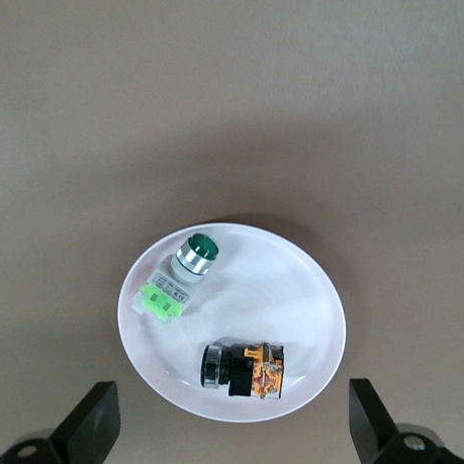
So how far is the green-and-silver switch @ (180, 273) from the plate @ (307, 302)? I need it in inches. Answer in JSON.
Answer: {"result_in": 4}
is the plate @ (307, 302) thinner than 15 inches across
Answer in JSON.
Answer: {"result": true}
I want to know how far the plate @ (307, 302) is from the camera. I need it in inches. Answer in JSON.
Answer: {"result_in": 12}
